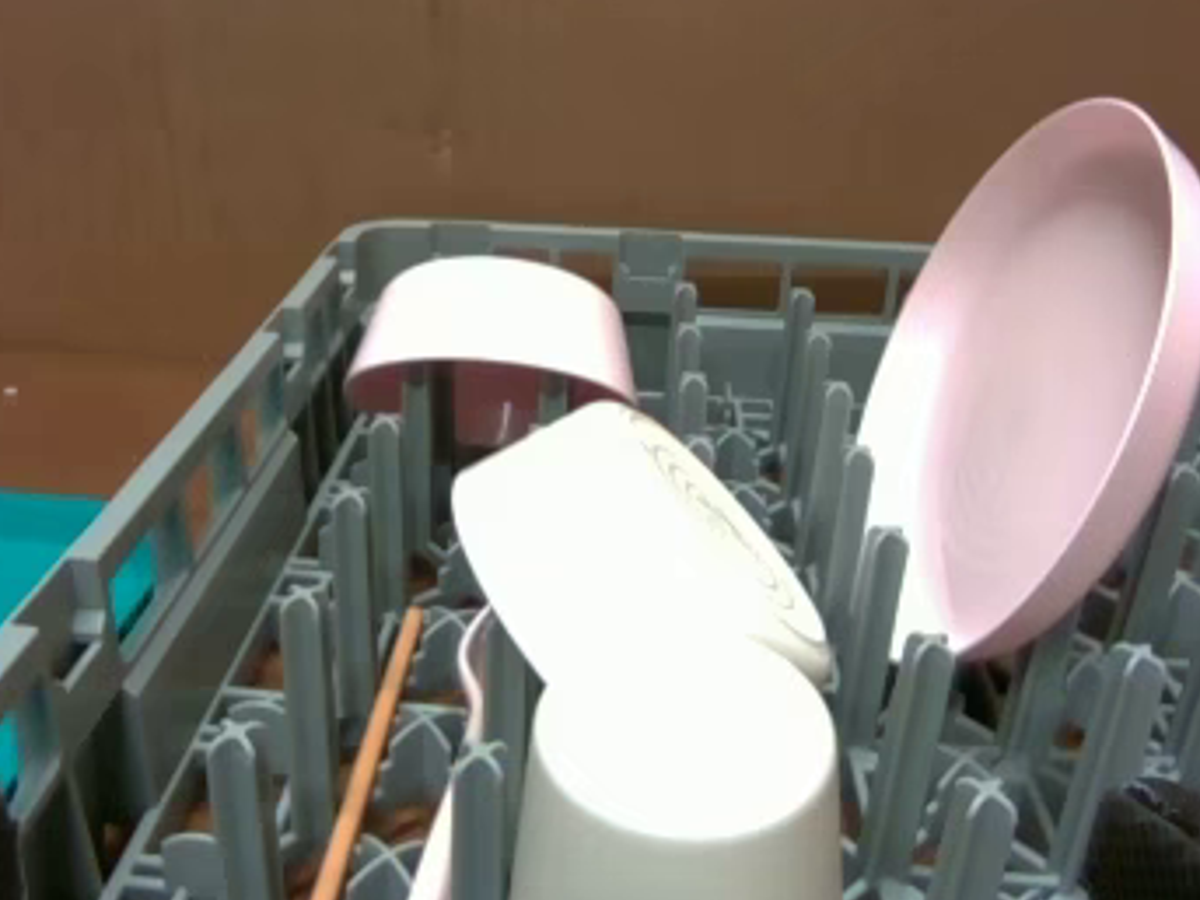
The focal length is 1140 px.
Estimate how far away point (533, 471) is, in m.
0.304
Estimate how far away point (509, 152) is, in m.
0.590
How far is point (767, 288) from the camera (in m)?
0.576
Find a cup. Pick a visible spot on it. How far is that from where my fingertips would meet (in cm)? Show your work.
Where the fingertips would meet: at (550, 836), depth ~ 9.5 cm
Cup: at (676, 877), depth ~ 19.4 cm
Ahead = object depth - fingertip depth = 19.4 - 9.5 = 9.9 cm
Right of the fingertips ~ 2.1 cm
Down from the fingertips ~ 4.4 cm
Distance = sqrt(ahead**2 + right**2 + down**2) = sqrt(9.9**2 + 2.1**2 + 4.4**2) = 11.0 cm
